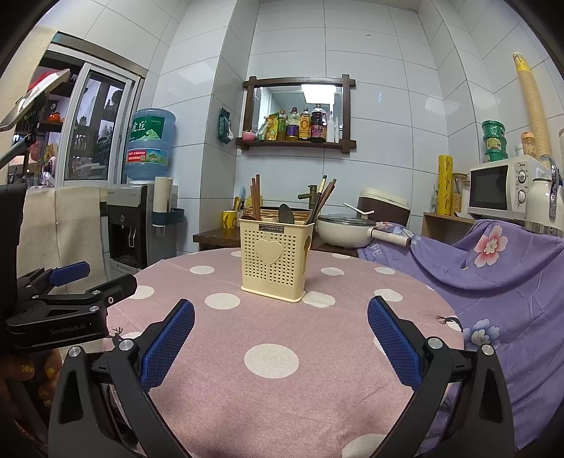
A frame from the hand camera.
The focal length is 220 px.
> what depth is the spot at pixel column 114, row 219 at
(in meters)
0.891 meters
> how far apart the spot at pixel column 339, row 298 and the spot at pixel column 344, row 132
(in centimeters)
112.0 centimeters
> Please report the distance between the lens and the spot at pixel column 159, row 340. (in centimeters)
7.2 centimeters
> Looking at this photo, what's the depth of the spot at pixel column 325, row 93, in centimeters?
121.2 centimeters
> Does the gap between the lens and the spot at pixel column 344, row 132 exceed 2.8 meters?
No
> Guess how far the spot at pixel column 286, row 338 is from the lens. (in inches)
11.8 inches
